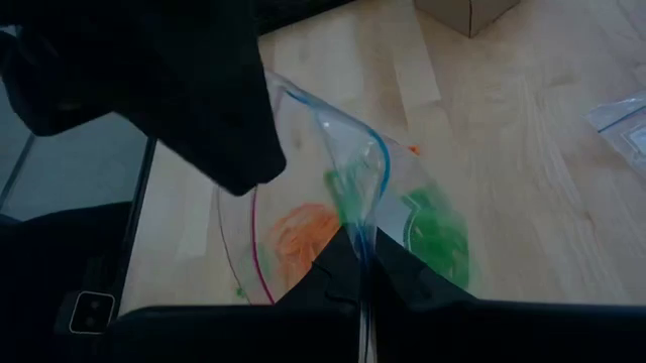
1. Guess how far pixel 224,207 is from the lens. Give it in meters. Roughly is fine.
Around 0.41m.
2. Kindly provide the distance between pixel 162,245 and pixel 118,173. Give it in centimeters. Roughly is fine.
I'd say 153cm.
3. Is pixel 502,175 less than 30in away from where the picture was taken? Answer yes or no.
yes
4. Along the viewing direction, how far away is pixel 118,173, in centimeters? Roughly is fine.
Depth: 167cm.
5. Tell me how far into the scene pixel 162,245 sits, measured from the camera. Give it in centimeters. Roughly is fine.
Depth: 42cm.
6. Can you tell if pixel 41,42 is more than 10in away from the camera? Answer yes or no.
no
